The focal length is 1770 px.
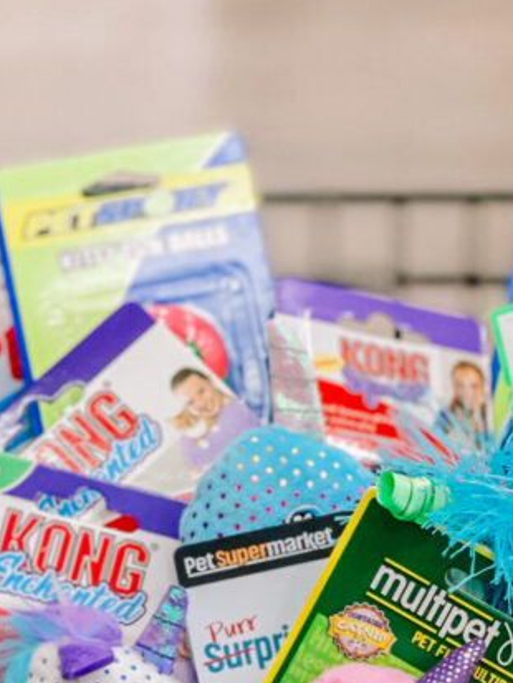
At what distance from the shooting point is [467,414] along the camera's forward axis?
90cm

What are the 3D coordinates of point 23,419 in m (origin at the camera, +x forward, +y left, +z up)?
(0.89, 0.12, -0.04)

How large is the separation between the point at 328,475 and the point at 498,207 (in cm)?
129

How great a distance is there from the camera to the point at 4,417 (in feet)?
2.95

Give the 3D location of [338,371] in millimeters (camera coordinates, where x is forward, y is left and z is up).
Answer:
(893, -41, -15)

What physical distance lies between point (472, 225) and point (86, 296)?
0.29 meters

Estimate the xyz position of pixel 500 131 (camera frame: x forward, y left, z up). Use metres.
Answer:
(2.54, -0.34, 0.29)

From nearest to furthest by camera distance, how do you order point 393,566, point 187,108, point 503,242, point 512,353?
point 393,566 → point 512,353 → point 503,242 → point 187,108

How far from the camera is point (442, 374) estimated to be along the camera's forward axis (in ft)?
3.01

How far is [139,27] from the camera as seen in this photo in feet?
9.23

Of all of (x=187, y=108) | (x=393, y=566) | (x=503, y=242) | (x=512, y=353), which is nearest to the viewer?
(x=393, y=566)

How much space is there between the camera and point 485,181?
7.94 feet

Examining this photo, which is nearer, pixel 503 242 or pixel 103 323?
pixel 103 323

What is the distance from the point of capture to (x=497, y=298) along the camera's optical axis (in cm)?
191

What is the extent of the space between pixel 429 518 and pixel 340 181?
1781 mm

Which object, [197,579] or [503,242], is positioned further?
[503,242]

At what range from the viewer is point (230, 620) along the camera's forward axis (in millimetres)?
718

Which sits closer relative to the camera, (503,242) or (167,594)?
(167,594)

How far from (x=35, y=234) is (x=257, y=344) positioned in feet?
0.43

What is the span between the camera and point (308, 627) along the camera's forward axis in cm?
69

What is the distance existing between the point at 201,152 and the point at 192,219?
0.05 m

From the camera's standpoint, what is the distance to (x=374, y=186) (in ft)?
7.93

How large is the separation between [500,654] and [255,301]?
12.4 inches
